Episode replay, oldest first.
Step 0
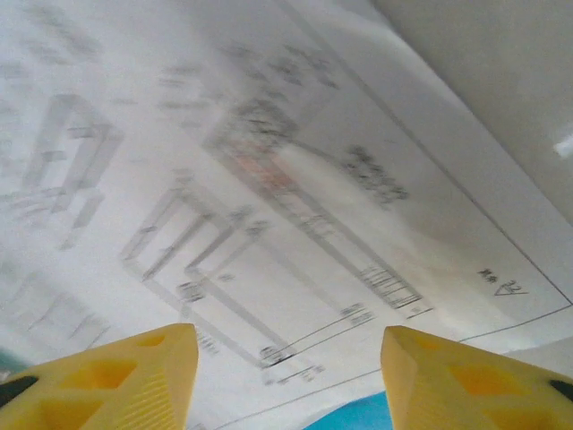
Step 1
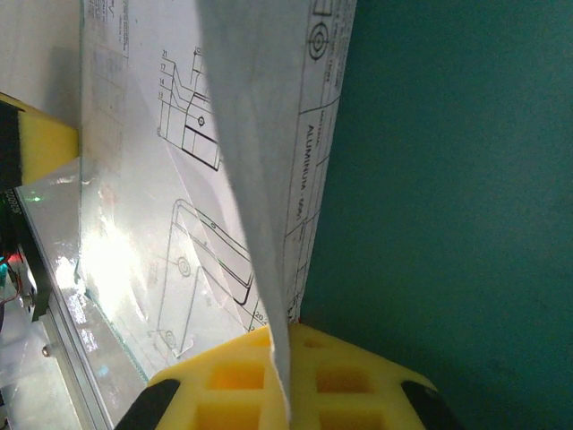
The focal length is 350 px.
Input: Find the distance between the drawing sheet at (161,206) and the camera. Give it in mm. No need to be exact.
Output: 143
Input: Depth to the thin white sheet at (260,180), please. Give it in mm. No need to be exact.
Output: 65
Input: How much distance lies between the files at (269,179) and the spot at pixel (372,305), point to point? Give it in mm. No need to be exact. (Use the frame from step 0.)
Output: 52
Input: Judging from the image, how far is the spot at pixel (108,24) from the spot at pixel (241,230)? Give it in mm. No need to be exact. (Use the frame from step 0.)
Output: 63
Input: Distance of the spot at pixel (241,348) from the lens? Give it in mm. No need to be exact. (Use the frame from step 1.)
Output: 75
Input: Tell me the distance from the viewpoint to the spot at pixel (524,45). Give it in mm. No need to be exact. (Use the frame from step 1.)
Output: 57
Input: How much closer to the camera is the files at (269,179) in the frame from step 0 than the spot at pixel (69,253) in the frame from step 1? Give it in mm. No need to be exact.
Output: 146
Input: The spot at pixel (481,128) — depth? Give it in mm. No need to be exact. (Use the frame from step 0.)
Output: 75
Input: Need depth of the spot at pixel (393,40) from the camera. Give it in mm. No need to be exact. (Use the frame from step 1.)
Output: 71
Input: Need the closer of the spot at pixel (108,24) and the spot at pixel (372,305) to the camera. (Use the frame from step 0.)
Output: spot at pixel (108,24)
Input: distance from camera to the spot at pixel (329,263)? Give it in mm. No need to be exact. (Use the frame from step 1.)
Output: 91
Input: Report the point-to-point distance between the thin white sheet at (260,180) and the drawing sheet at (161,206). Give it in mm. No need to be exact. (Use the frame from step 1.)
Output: 90
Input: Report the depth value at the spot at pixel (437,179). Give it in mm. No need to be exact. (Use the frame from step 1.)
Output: 70
